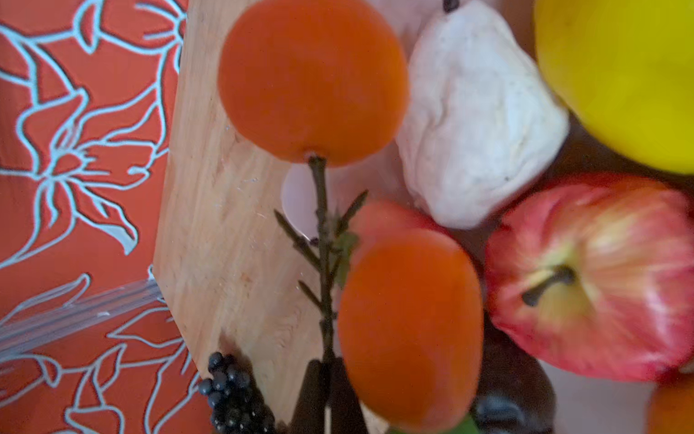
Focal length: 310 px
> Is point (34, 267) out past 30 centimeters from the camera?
Yes
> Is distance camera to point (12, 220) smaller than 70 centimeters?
Yes
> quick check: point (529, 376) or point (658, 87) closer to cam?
Point (658, 87)
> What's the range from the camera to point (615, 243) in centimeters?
9.5 centimeters
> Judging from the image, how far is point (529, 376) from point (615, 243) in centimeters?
5.5 centimeters
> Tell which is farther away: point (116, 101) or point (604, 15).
Point (116, 101)
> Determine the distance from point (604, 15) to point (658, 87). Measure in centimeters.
2.2 centimeters
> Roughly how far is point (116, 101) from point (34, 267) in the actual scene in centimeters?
29.2 centimeters
